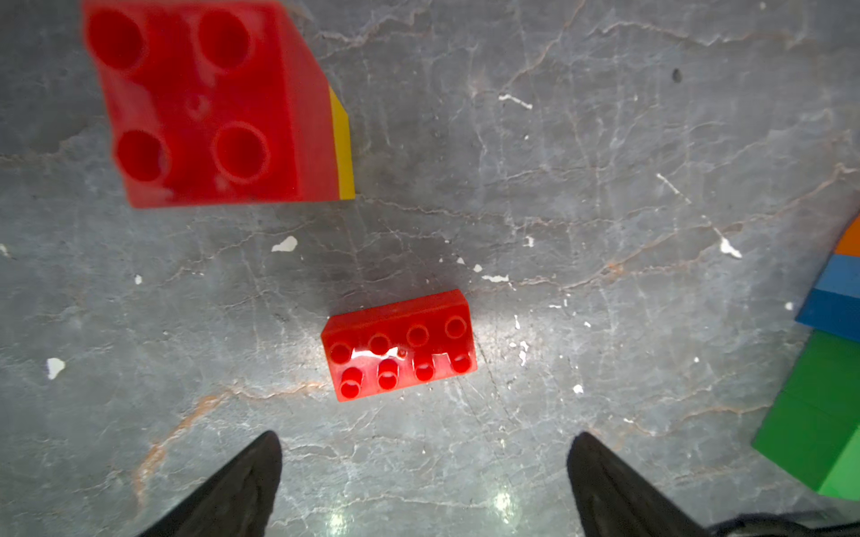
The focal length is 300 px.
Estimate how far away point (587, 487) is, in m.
0.085
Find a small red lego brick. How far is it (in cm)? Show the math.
Location: (399, 344)
Edges: (327, 361), (472, 329)
Size in the image = √((472 - 327)² + (361 - 329)²) = 148 px
Physical size ≈ 6.2 cm
Distance from the camera = focal length × physical size / size in the image = 300 × 6.2 / 148 = 12.6 cm
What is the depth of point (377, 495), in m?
0.167
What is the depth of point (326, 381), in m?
0.150
